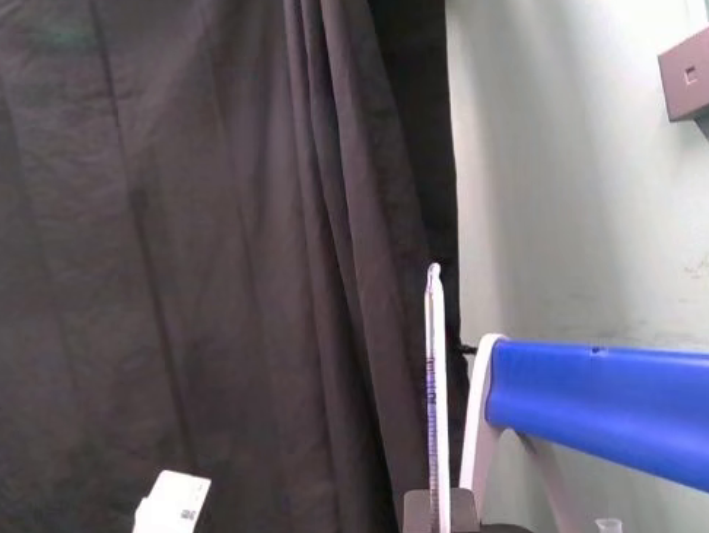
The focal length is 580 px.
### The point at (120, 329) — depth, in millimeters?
Roughly 1135 millimeters.

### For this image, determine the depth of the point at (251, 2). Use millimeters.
Close to 1190 millimeters.

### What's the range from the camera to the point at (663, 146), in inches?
Estimated at 30 inches.

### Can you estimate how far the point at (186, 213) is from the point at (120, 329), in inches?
Estimated: 10 inches.

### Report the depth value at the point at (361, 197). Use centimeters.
Estimated at 89 centimeters.

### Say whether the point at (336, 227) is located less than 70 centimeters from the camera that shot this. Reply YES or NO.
NO

